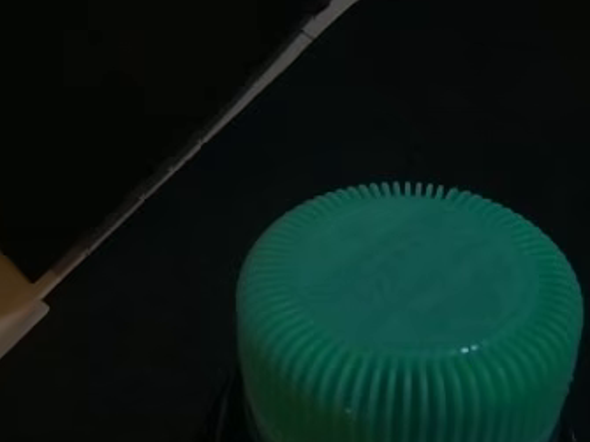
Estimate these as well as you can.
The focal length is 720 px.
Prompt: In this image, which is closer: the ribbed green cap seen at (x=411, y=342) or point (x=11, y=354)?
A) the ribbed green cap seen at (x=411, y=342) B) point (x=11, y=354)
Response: A)

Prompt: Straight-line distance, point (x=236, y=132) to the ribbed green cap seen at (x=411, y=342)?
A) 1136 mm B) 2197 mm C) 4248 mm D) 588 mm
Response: D)

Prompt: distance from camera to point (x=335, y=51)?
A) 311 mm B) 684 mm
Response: B)

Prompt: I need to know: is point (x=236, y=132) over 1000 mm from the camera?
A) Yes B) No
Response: B)

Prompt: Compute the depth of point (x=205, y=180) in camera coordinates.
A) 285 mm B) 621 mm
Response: B)

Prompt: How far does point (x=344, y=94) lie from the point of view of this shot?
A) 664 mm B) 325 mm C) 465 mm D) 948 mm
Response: A)

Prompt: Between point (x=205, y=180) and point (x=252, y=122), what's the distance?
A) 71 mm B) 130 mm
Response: A)

